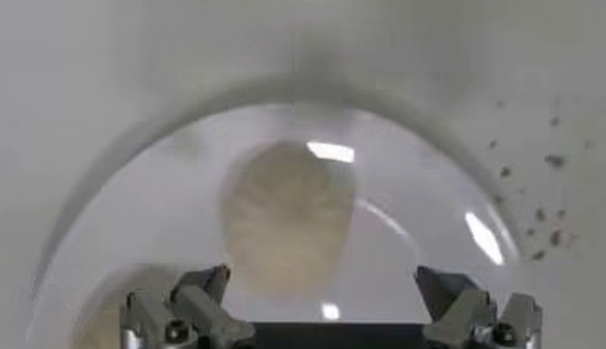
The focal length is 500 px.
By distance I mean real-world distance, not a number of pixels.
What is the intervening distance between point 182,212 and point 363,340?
18.4cm

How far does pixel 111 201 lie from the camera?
29.6 centimetres

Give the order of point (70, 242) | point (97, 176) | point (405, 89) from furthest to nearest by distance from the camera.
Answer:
point (405, 89) > point (97, 176) > point (70, 242)

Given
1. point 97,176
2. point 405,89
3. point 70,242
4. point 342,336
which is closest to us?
point 342,336

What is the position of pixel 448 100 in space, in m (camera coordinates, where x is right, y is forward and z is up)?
(0.105, 0.357, 0.054)

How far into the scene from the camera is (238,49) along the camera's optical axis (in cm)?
33.4

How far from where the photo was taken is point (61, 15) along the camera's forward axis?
0.316 meters

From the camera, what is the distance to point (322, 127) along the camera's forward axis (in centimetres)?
31.9

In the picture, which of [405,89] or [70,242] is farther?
[405,89]

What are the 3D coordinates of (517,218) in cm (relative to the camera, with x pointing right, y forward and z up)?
(15.6, 36.2, -3.2)

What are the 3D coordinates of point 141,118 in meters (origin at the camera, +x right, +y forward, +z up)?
(-0.106, 0.322, 0.037)

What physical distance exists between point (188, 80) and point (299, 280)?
149mm

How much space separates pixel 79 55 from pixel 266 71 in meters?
0.122

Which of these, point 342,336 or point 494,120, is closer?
point 342,336

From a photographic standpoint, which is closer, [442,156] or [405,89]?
[442,156]

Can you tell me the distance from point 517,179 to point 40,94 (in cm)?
33.4

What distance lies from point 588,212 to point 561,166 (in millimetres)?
40

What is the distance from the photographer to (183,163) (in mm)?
306

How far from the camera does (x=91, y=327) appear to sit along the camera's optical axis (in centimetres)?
29.6

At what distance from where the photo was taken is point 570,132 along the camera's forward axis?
371mm

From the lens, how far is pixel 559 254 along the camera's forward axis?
366 mm

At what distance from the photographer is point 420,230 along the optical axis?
0.337 meters

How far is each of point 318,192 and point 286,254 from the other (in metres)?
0.042
